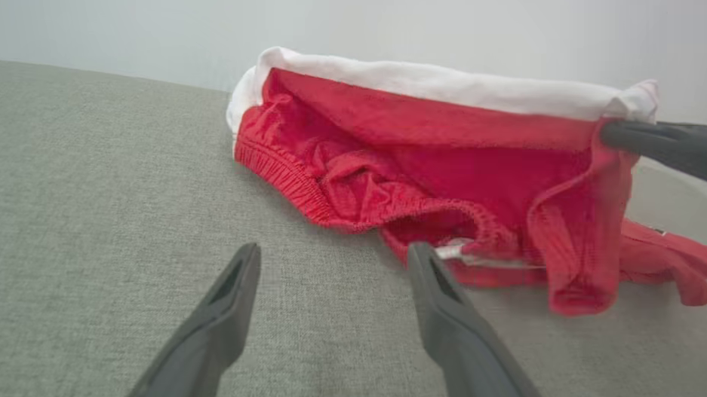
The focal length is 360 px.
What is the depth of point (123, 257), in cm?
17.8
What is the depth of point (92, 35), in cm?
47.3
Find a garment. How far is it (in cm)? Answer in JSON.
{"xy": [447, 157], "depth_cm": 21.5}
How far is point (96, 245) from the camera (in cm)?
18.0
